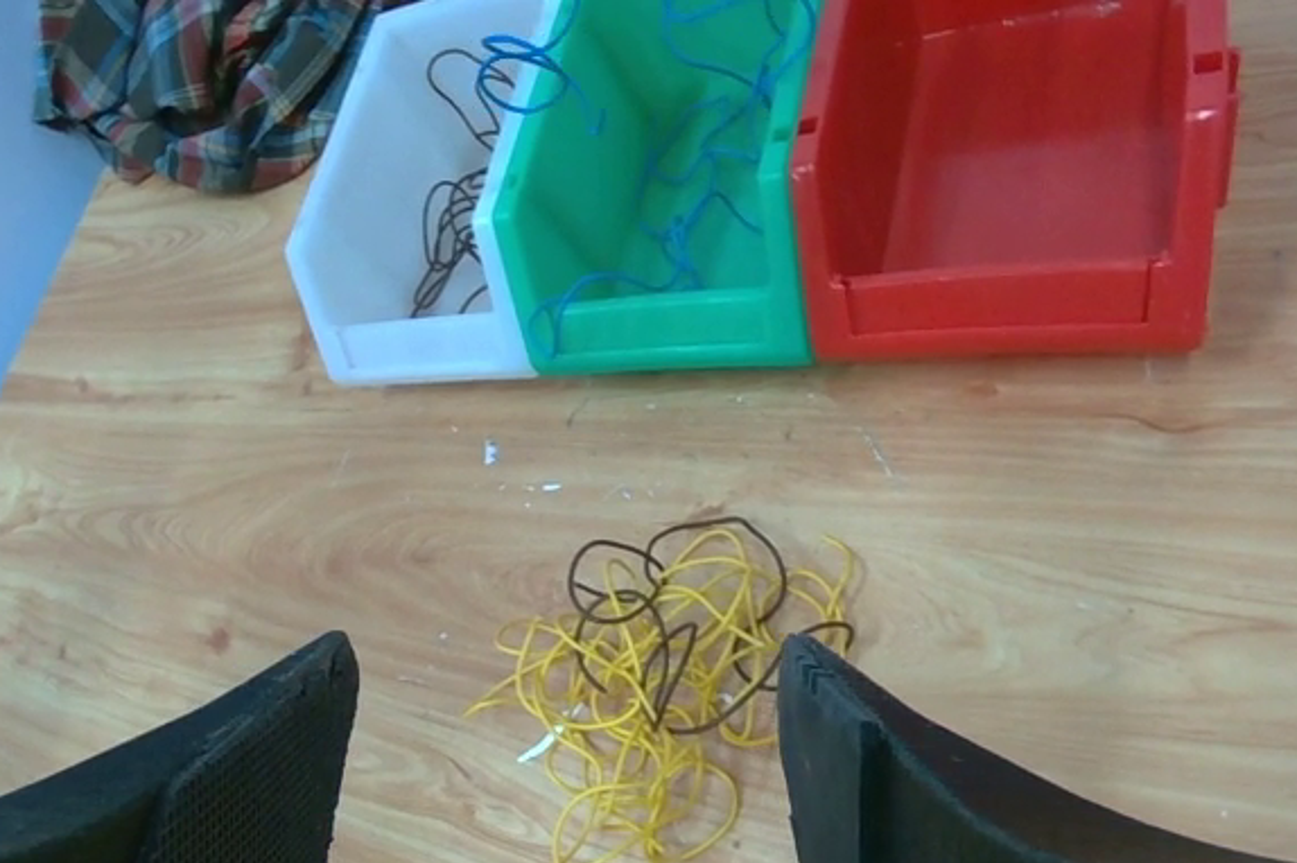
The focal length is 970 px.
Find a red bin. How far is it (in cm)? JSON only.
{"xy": [1020, 123], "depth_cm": 36.9}
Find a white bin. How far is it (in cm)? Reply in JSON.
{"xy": [401, 147], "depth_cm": 48.7}
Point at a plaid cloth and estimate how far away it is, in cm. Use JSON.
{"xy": [199, 84], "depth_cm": 63.3}
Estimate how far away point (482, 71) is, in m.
0.470
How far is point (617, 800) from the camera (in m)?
0.350
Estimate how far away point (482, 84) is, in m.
0.487
